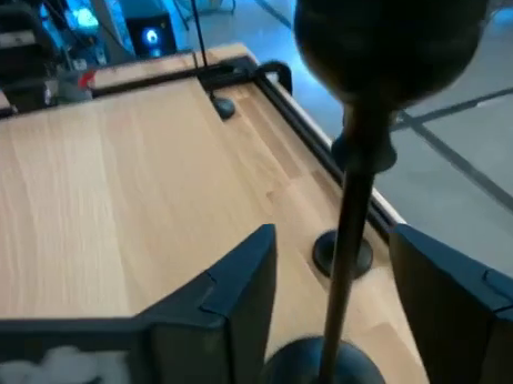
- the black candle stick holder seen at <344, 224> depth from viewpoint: 3 in
